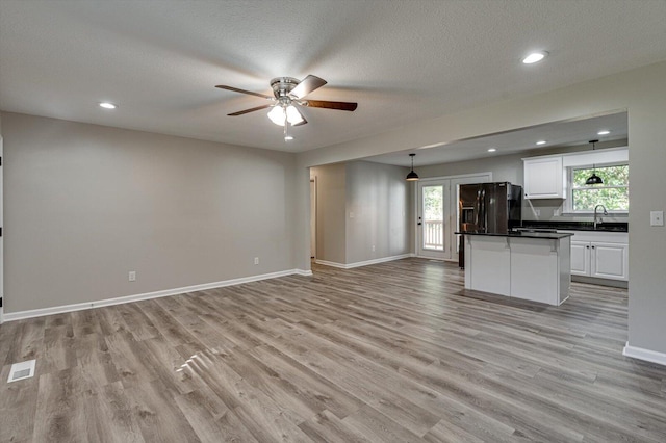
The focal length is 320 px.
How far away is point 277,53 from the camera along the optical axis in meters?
2.38

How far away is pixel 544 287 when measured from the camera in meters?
4.17

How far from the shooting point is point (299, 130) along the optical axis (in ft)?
15.1

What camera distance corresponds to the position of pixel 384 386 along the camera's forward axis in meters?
2.30

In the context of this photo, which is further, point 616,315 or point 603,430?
point 616,315

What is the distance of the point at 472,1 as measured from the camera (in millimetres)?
1822

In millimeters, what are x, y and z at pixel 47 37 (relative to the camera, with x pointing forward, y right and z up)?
(2162, -1934, 1243)

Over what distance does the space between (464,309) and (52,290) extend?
5.18m

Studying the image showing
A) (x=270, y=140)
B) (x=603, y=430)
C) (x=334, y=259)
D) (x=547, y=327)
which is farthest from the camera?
(x=334, y=259)

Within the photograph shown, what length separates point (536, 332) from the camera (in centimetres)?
328

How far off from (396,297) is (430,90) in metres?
2.82

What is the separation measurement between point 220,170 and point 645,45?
521cm

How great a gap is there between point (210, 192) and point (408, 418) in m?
4.50

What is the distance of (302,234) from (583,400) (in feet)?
16.1

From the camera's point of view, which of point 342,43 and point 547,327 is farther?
point 547,327

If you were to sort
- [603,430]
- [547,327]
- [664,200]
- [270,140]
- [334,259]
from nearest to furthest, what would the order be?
[603,430] < [664,200] < [547,327] < [270,140] < [334,259]

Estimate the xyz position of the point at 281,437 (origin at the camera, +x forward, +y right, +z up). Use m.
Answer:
(1.80, -0.29, -1.21)

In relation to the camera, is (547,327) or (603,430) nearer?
(603,430)

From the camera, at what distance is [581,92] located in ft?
9.66

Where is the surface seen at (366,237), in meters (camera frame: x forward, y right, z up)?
(7.47, 0.79, -0.38)

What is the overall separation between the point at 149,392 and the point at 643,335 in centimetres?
392

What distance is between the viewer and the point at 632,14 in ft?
6.33

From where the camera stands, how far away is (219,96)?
10.6 ft
